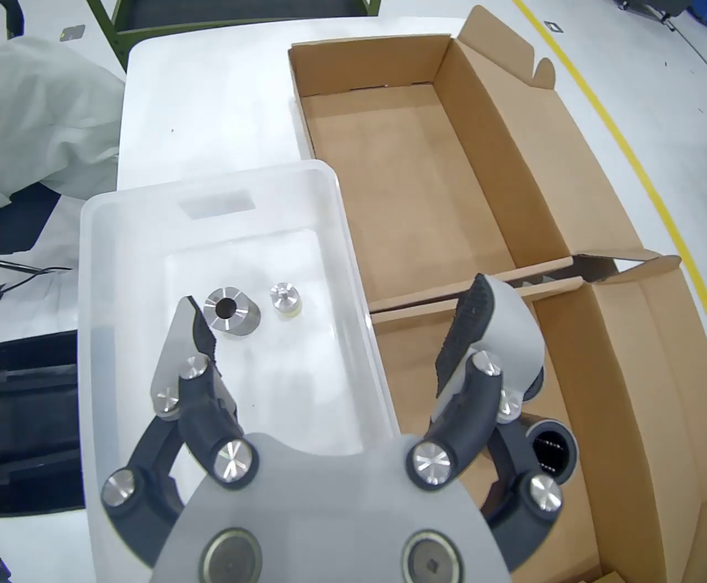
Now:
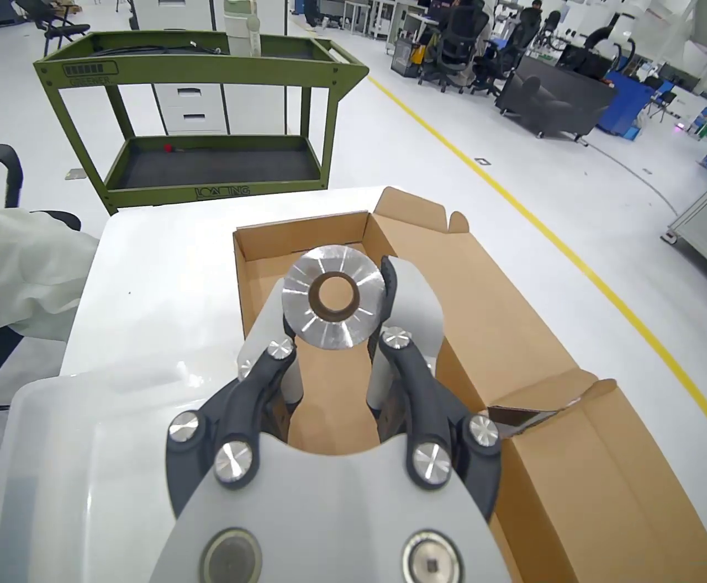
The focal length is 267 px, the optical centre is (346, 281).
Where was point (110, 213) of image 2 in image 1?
[122, 62]
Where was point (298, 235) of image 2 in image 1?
[363, 63]
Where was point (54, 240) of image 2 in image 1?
[79, 74]
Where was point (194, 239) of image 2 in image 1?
[234, 70]
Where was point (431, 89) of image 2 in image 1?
out of view
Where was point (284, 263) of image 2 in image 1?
[344, 102]
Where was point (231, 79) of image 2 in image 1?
out of view
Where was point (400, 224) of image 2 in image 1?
[484, 60]
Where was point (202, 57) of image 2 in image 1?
out of view
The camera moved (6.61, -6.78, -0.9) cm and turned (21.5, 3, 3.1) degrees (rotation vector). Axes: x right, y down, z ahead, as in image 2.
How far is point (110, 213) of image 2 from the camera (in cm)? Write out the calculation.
Match in image 1: (122, 62)
Lens distortion: too large to triangulate
Estimated depth ≈ 73.9 cm
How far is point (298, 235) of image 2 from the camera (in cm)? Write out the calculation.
Match in image 1: (363, 63)
Lens distortion: too large to triangulate
Estimated depth ≈ 42.2 cm
